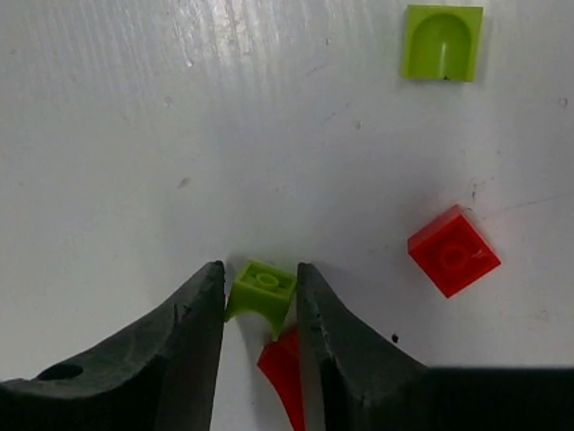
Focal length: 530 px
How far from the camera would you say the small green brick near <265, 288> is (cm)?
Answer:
It's about 14.6 centimetres away.
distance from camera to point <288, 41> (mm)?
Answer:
It's 132 millimetres away.
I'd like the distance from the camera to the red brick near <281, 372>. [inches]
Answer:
Its depth is about 6.0 inches.
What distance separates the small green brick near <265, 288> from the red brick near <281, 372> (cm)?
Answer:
About 2.6 centimetres, straight-line.
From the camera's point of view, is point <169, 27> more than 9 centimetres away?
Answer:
yes
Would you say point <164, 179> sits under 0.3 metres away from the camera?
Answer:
yes
